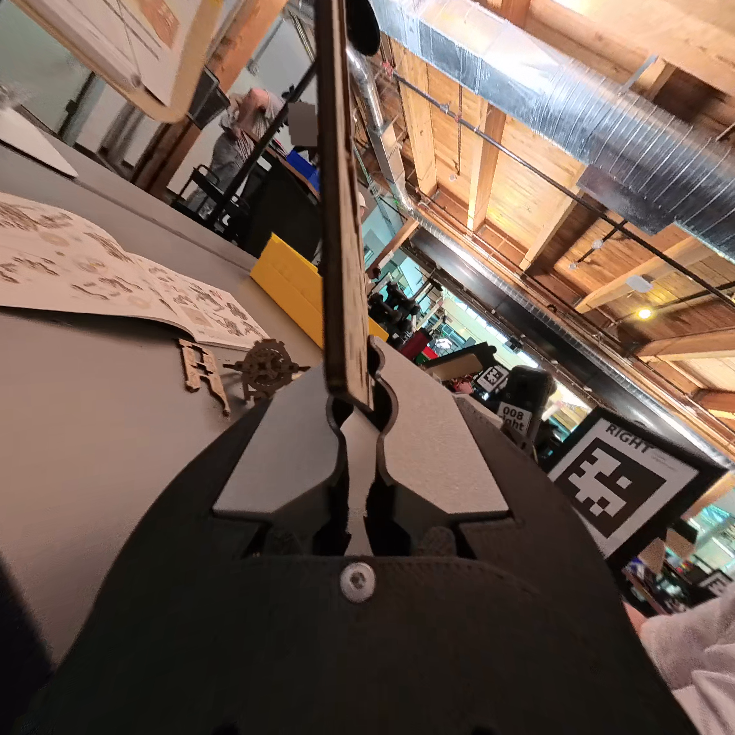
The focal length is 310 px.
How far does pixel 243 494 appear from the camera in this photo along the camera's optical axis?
0.223 feet

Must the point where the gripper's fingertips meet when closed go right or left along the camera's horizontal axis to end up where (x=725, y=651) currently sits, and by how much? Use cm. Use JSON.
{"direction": "right", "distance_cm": 28.0}

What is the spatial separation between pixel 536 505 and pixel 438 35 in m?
3.37

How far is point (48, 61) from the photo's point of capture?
2.81 m

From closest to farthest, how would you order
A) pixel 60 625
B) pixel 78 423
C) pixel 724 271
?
pixel 60 625 → pixel 78 423 → pixel 724 271

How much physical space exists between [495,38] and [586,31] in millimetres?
903

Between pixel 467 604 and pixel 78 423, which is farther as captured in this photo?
pixel 78 423

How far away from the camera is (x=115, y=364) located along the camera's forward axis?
7.58 inches

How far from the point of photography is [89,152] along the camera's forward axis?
318.3 cm

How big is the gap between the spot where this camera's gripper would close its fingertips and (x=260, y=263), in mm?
585

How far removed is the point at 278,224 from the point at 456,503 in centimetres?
126.3

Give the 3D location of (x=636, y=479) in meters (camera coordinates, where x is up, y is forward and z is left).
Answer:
(-0.216, 0.597, -0.521)

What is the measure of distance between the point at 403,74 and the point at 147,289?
5046mm

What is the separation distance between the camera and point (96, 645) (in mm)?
47

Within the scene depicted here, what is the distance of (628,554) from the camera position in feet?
1.80

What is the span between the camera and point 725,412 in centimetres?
457.6

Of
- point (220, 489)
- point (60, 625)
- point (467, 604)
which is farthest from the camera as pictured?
point (60, 625)

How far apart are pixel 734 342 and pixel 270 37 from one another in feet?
22.46

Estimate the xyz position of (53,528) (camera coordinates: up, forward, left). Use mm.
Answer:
(-57, 110, 113)

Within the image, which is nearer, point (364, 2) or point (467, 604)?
point (467, 604)

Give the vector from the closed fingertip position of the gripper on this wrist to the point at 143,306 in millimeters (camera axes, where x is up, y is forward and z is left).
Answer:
(32, 84, 171)

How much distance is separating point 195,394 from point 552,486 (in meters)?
0.23

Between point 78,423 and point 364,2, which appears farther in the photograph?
point 364,2

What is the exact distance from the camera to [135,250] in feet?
1.14

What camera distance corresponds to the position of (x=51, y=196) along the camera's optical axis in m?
0.31

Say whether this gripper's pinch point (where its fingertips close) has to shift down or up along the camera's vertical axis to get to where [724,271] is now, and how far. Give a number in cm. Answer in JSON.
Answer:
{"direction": "up", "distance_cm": 97.8}

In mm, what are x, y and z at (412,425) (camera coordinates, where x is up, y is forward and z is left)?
(-16, 85, -13)
